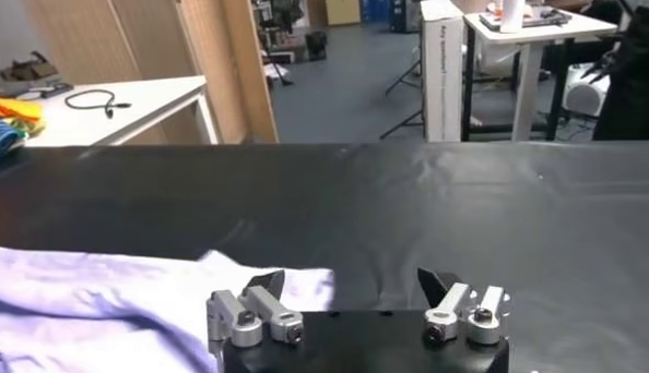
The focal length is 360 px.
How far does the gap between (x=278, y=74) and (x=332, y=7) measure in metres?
3.36

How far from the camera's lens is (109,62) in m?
2.22

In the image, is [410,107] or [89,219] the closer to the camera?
[89,219]

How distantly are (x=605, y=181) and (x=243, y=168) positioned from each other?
1.647 ft

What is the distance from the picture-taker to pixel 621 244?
333 millimetres

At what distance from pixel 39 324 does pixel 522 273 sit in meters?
0.46

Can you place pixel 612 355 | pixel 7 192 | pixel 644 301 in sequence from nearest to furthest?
pixel 612 355, pixel 644 301, pixel 7 192

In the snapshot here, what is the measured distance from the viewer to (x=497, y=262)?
34.0 cm

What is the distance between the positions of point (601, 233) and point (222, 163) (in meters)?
0.53

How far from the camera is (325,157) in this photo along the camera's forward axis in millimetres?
579

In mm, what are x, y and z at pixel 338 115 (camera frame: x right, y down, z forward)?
(118, -602, 3049)

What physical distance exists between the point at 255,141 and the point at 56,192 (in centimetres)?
204.5

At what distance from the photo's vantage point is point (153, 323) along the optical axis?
32.6 centimetres

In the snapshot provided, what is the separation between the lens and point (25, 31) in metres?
3.43

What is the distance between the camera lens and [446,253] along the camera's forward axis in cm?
36.0

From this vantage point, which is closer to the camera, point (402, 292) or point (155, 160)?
point (402, 292)

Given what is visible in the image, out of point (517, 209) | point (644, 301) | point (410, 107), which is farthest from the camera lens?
point (410, 107)

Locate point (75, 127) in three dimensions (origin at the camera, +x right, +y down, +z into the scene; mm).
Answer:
(-653, -156, 961)

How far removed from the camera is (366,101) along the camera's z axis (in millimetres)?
3218

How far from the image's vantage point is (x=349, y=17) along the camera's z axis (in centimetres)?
691.5

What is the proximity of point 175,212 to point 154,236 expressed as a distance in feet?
0.17

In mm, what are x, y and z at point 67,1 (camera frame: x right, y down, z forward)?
(-1436, -1033, 2056)

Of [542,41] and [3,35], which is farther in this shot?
[3,35]
